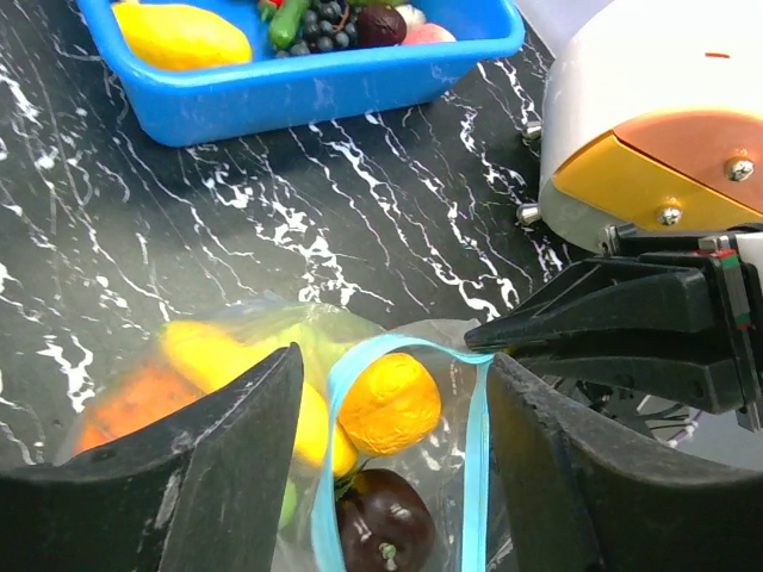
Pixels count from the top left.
- how far the dark purple fruit at [384, 518] from gripper fingers
(in cm) Return JSON.
- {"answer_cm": 16.3}
